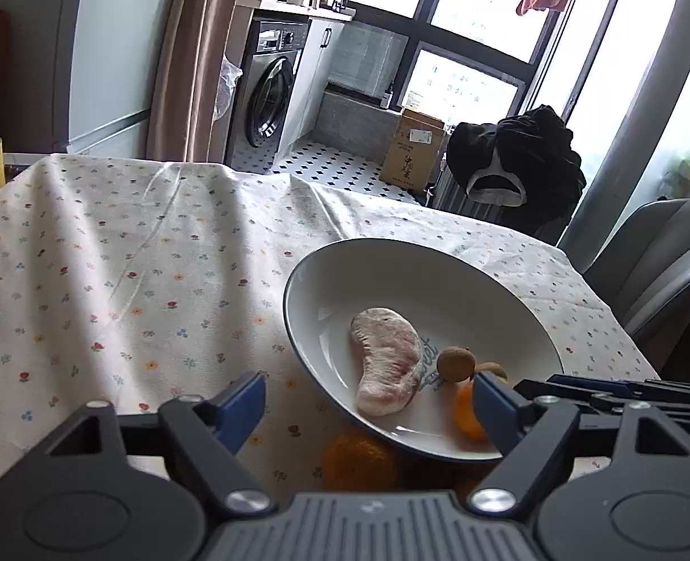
Checking the cardboard box seen at (413, 147) against the white bowl seen at (314, 263), the farther from the camera turns out to be the cardboard box.
Of the spot at (578, 136) and the spot at (519, 198), the more distant from the viewpoint is the spot at (578, 136).
The distance between the lens and the spot at (688, 249) is 34 inches.
Taking depth into account, the cardboard box seen at (413, 147) and the spot at (688, 249) are 70 inches apart.
